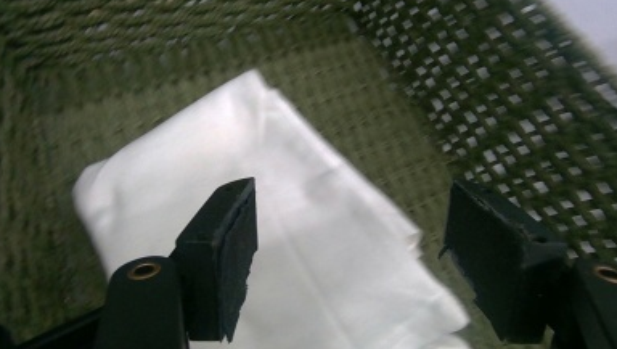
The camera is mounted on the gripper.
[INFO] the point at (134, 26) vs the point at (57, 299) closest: The point at (57, 299).
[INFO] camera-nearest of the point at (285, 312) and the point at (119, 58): The point at (285, 312).
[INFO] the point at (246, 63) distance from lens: 27cm.
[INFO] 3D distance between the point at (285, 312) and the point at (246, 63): 18cm.
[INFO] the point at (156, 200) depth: 18cm.
